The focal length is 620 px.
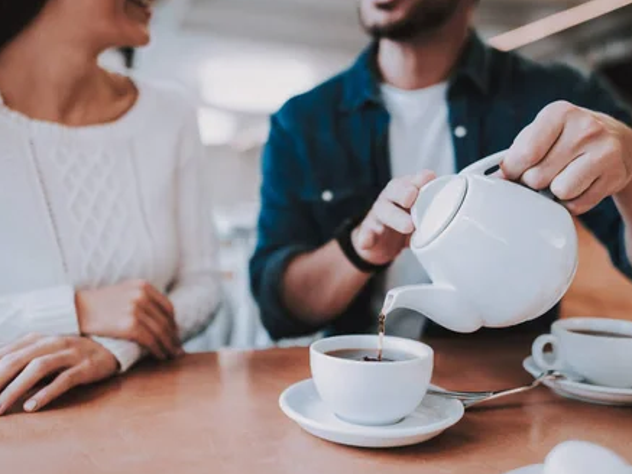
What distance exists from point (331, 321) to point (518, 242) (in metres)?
0.79

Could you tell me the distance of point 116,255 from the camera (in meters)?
1.16

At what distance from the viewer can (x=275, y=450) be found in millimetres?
599

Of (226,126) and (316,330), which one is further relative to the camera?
(226,126)

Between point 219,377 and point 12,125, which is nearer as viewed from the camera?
point 219,377

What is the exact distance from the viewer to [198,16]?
711 centimetres

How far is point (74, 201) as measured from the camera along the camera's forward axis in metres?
1.13

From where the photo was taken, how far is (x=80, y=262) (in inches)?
44.1

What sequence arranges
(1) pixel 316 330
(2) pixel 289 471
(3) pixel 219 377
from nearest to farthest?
(2) pixel 289 471 → (3) pixel 219 377 → (1) pixel 316 330

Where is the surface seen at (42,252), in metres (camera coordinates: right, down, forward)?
(-0.47, 0.03, 1.08)

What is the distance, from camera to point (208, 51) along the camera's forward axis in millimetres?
8065

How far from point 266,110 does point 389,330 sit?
8683 millimetres

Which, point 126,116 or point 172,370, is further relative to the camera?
point 126,116

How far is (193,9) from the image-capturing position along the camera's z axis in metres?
6.91

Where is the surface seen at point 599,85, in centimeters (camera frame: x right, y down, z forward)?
(64, -34, 141)

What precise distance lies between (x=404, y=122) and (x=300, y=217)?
33 centimetres

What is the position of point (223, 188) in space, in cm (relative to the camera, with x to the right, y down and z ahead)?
(-146, -77, 987)

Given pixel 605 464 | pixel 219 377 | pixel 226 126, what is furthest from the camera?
pixel 226 126

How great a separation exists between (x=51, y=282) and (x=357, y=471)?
748 millimetres

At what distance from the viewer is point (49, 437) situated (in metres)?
0.62

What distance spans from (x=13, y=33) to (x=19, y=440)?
0.76 metres

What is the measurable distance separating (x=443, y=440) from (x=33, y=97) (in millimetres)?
927

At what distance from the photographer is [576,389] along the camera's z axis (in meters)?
0.75
